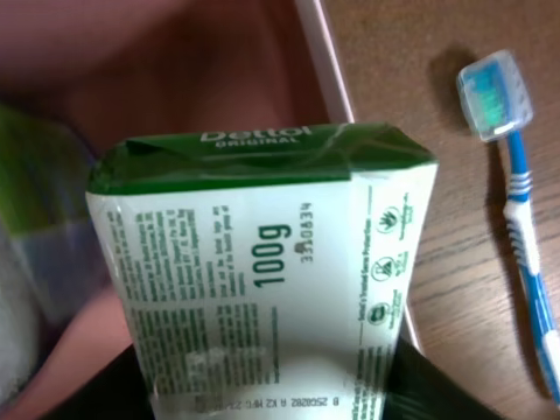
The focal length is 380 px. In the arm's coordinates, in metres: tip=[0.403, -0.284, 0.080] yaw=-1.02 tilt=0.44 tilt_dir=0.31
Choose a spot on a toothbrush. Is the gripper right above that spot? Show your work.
Toothbrush: at (496, 103)
Spot straight below the gripper: (270, 345)
Error right in the picture ~ 0.116 m
Error up in the picture ~ 0.084 m
Picture right, in the arm's axes = (cos(yaw), sin(yaw)) = (cos(-1.02), sin(-1.02)) = (0.523, -0.852)
Picture up, in the arm's axes = (-sin(yaw), cos(yaw)) = (0.852, 0.523)
Move = error right * picture right + error up * picture up = 0.116 * (0.523, -0.852) + 0.084 * (0.852, 0.523) = (0.132, -0.055) m
New position = tip + move = (0.403, -0.284) + (0.132, -0.055) = (0.535, -0.339) m
Distance to move = sqrt(0.132**2 + (-0.055)**2) = 0.143 m
Lined up (within 0.02 m)? 0.143 >= 0.02, so no
